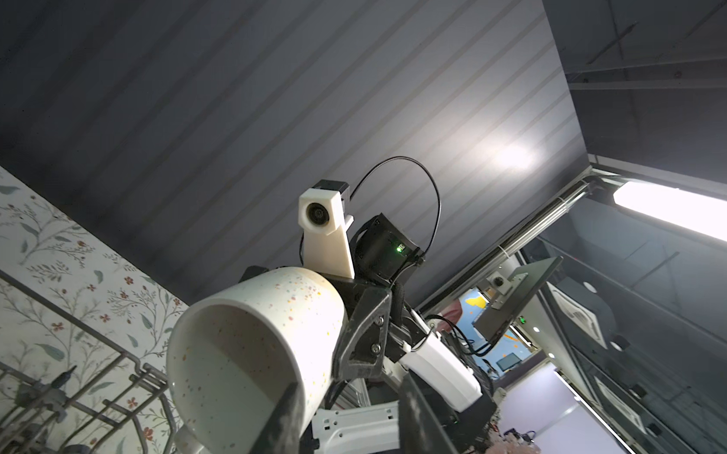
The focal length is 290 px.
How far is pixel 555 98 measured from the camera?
0.678 metres

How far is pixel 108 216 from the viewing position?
0.549 meters

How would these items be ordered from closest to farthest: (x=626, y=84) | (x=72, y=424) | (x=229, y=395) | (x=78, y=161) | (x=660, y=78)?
1. (x=229, y=395)
2. (x=72, y=424)
3. (x=78, y=161)
4. (x=660, y=78)
5. (x=626, y=84)

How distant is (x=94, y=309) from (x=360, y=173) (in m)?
0.514

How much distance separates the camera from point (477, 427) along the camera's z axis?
465 mm

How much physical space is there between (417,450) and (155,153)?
640 millimetres

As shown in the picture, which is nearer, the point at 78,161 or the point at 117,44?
the point at 117,44

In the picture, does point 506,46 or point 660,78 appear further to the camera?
point 660,78

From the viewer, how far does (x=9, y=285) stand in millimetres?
358

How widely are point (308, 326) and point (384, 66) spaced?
53.9cm

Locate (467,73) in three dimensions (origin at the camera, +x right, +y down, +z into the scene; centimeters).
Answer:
(21.2, -29.5, 61.3)

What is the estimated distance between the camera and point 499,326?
0.637 metres

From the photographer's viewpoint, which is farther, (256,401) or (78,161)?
(78,161)

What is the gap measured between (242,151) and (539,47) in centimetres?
64.3

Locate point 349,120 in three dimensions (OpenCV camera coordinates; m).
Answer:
(-0.030, -0.201, 0.591)

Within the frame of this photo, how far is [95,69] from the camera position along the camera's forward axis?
466mm

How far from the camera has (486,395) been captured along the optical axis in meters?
0.476

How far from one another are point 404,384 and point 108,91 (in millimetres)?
651

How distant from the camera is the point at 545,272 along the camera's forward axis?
0.639m

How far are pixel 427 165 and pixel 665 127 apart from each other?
3.044 metres

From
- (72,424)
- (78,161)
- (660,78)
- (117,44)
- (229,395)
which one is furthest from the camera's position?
(660,78)

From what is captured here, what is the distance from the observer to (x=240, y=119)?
543mm

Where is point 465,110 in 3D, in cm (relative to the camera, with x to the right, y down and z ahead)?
(21.7, -23.5, 64.0)
